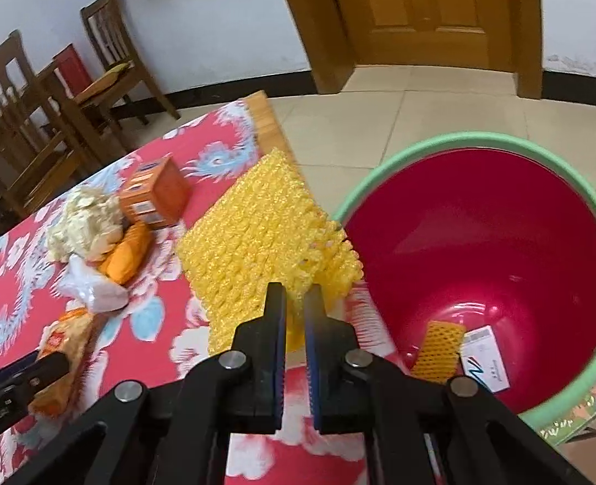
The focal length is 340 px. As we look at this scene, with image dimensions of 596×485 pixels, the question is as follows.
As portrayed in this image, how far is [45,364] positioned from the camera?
17.7 centimetres

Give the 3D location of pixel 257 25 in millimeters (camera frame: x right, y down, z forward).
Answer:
(-178, -954, 1268)

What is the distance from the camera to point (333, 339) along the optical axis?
0.089 metres

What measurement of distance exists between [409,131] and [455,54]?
1.747 ft

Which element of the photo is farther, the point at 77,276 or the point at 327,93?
the point at 327,93

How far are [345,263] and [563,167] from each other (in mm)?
212

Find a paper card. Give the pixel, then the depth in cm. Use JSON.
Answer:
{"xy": [484, 357], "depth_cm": 35.2}

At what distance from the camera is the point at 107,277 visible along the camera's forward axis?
25.2cm

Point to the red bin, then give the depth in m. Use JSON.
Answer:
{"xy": [566, 183], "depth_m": 0.205}

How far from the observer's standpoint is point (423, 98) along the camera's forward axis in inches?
47.09

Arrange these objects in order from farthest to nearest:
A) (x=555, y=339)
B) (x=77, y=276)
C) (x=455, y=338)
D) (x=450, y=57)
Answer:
(x=450, y=57) > (x=455, y=338) > (x=555, y=339) > (x=77, y=276)

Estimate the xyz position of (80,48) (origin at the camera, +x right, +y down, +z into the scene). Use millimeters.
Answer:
(-1529, -1300, 1703)

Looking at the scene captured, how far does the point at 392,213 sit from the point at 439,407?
0.259 m

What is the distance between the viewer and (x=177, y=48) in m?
1.519

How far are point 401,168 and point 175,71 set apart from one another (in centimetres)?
183.2

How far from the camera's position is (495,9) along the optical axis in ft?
3.085

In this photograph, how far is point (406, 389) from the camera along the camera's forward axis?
0.224ft

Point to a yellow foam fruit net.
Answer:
(269,238)

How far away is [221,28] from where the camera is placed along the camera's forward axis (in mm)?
1344

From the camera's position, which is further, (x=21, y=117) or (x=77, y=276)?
(x=21, y=117)
